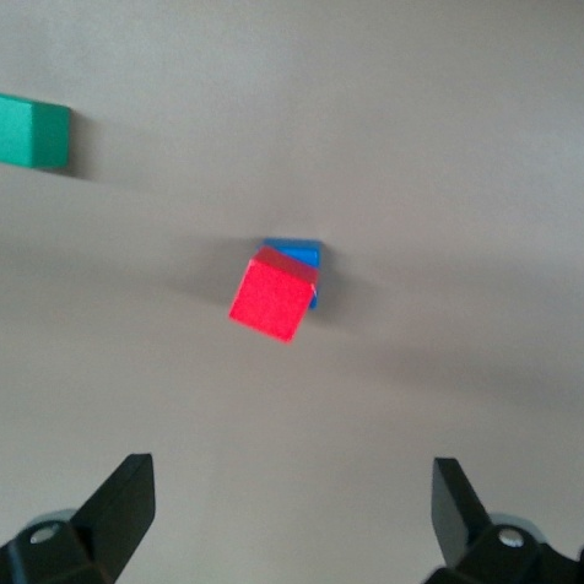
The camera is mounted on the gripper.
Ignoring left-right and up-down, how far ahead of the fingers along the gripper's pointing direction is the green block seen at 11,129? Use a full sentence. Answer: The approach depth from the fingertips to the green block seen at 11,129 is about 20.0 centimetres.
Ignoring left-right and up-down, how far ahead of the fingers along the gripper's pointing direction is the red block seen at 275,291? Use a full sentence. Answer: The approach depth from the fingertips to the red block seen at 275,291 is about 17.7 centimetres.
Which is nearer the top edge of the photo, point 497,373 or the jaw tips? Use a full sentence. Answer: Point 497,373 is nearer the top of the photo than the jaw tips.
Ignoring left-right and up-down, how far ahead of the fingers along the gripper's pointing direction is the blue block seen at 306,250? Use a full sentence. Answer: The approach depth from the fingertips to the blue block seen at 306,250 is about 22.2 centimetres.
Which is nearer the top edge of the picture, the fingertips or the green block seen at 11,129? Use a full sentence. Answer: The green block seen at 11,129 is nearer the top of the picture than the fingertips.
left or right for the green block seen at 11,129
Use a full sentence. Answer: The side of the gripper that the green block seen at 11,129 is on is the left.
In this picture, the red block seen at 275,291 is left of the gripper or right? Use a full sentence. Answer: The lateral correction needed for the red block seen at 275,291 is to the left.
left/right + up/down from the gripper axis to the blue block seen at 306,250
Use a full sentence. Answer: Aligning the claw with the blue block seen at 306,250 in the gripper's own frame takes 0.6 centimetres left and 7.1 centimetres up.
